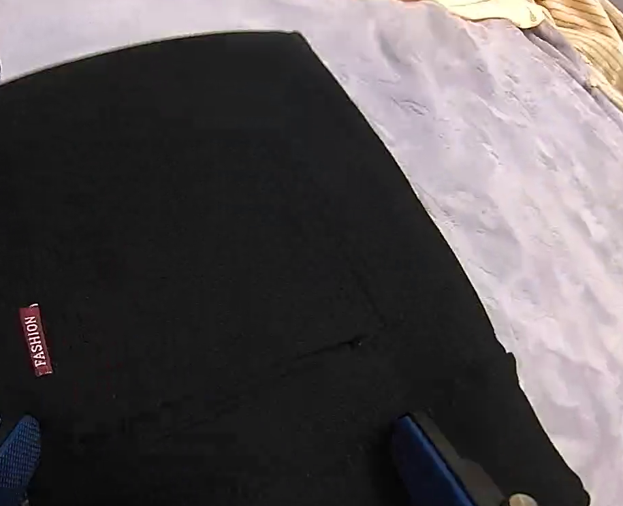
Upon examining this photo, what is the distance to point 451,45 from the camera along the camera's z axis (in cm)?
37.5

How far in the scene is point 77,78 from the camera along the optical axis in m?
0.143

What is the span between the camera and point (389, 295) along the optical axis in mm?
132

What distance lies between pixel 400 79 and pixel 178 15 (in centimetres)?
17.5

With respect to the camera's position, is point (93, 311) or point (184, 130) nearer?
point (93, 311)

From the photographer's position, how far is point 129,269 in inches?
4.51

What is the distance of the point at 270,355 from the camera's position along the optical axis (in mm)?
114

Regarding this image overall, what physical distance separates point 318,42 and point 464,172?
0.489 ft

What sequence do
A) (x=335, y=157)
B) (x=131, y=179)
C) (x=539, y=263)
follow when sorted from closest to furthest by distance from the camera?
(x=131, y=179), (x=335, y=157), (x=539, y=263)

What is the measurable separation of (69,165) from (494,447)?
0.169m

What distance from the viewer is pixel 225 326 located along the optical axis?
0.375 ft

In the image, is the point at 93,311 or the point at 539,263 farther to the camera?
the point at 539,263

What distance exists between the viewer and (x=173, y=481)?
9.1 cm

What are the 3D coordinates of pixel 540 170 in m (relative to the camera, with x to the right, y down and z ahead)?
(0.192, -0.070, 0.304)

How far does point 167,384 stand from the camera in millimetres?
103

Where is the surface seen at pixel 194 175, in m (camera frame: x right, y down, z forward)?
(-0.038, -0.026, 0.134)

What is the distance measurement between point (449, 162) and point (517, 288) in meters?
0.090

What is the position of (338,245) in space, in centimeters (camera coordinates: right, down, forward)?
(0.9, -0.2, 13.6)

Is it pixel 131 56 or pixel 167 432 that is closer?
pixel 167 432

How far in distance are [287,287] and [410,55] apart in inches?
11.56

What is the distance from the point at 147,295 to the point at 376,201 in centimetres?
8.5

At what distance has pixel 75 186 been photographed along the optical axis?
4.78 inches

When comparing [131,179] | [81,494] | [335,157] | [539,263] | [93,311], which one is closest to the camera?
[81,494]
